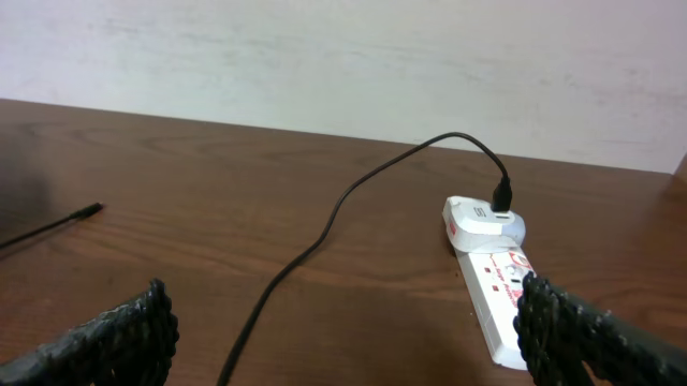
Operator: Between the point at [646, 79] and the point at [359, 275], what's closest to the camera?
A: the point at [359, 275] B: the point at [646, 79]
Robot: A
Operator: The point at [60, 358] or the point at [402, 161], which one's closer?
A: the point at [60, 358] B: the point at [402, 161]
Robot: A
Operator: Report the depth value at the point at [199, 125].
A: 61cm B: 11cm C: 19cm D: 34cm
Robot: A
